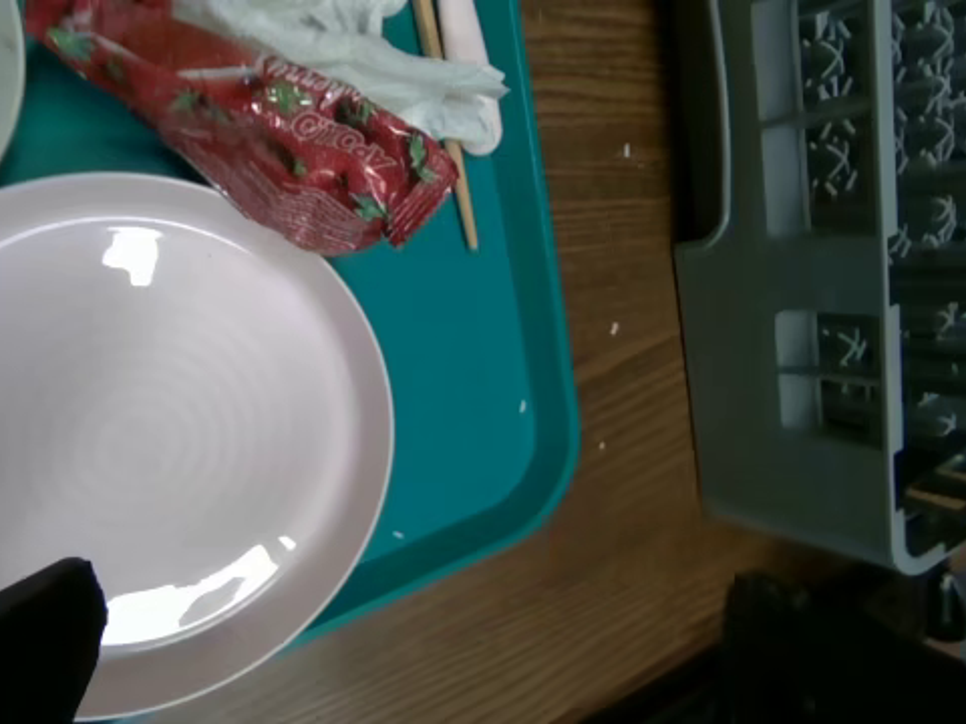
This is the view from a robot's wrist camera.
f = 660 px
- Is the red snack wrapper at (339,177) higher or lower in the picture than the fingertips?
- higher
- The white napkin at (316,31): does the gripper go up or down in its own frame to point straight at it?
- up
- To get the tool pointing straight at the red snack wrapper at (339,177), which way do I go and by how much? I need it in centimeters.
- left: 2.3 centimeters; up: 3.5 centimeters
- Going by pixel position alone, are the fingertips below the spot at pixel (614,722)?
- no
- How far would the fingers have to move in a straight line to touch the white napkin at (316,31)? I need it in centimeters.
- 18.4 centimeters
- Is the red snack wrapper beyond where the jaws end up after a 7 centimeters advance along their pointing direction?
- yes
